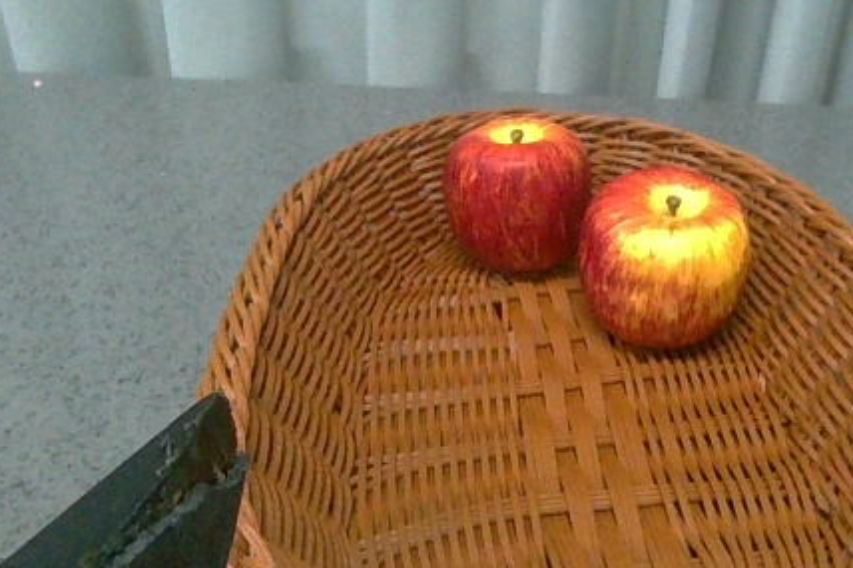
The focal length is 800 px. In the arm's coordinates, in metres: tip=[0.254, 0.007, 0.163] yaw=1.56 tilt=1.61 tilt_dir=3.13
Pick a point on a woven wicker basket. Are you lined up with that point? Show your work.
Woven wicker basket: pixel (503, 503)
Where the gripper would land if it went straight down: below the image
Offset right in the image ≈ 0.004 m
Offset up in the image ≈ 0.114 m
Image right, in the arm's axes = (cos(yaw), sin(yaw)) = (cos(1.56), sin(1.56)) = (0.011, 1.000)
Image up, in the arm's axes = (-sin(yaw), cos(yaw)) = (-1.000, 0.011)
Move = offset right * image right + offset up * image up = 0.004 * (0.011, 1.000) + 0.114 * (-1.000, 0.011) = (-0.114, 0.005) m
Goal = tip + move = (0.254, 0.007) + (-0.114, 0.005) = (0.140, 0.012) m
Distance to move = sqrt((-0.114)^2 + 0.005^2) = 0.114 m
Lined up (within 0.02 m)? 0.114 >= 0.02, so no
